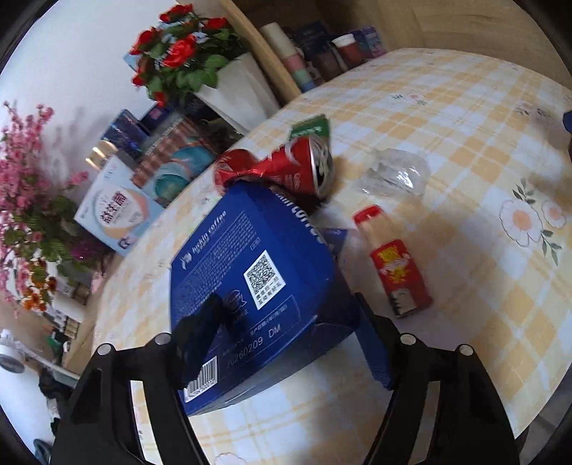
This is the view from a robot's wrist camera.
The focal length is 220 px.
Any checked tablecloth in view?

yes

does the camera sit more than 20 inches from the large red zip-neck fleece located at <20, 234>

I can't find the large red zip-neck fleece in this picture.

